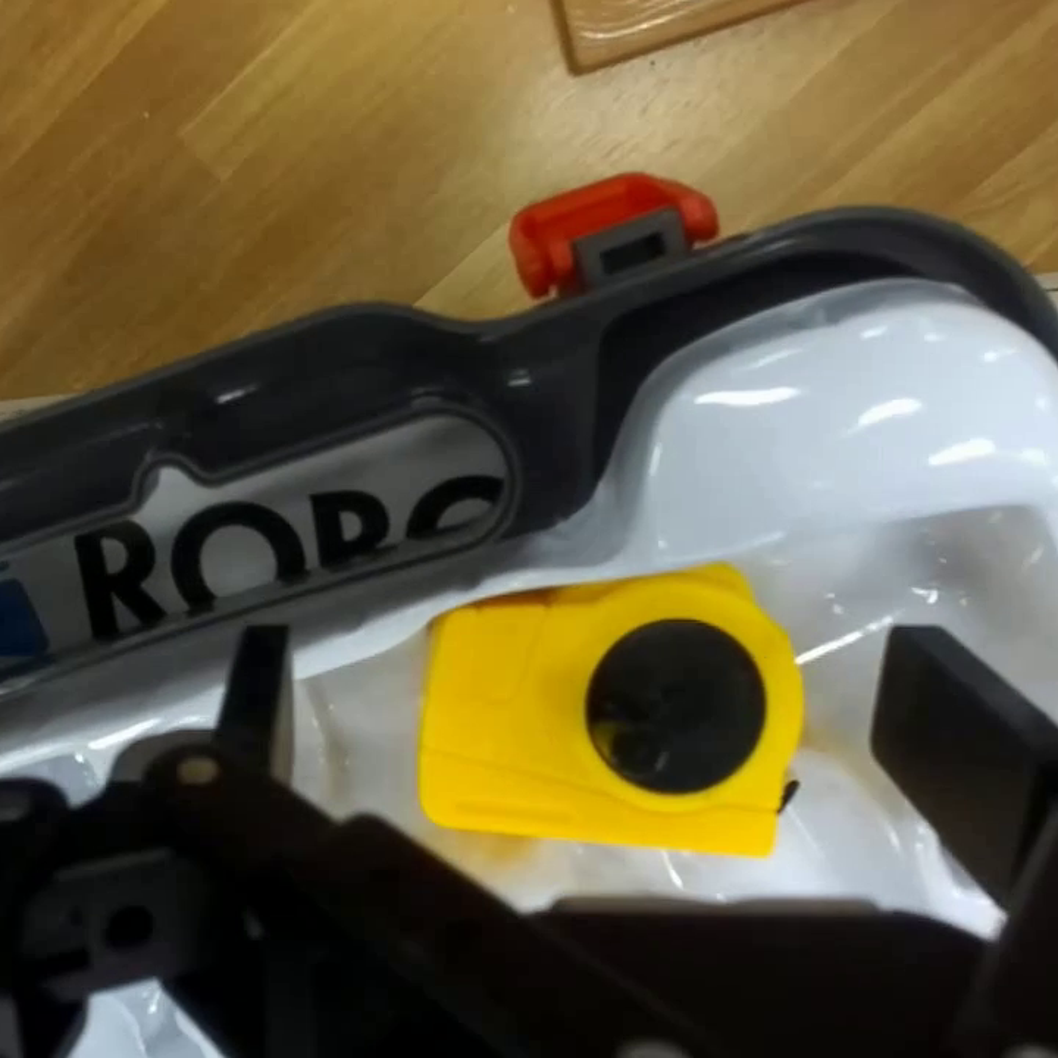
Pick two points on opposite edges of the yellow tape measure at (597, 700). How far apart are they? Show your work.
True size: about 6.7 cm
Endpoints: (422, 689), (804, 715)
Size in pixels = sqrt((804 - 422)^2 + (715 - 689)^2) = 383 px
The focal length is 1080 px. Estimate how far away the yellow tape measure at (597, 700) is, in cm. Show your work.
Distance from the camera = focal length * true size / size in pixels = 1080 * 6.7 / 383 = 18.9 cm
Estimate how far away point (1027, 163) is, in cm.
30.5
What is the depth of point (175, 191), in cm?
31.3
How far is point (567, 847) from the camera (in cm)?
21.0
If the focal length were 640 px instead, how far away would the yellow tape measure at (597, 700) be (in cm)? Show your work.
Distance from the camera = focal length * true size / size in pixels = 640 * 6.7 / 383 = 11.2 cm
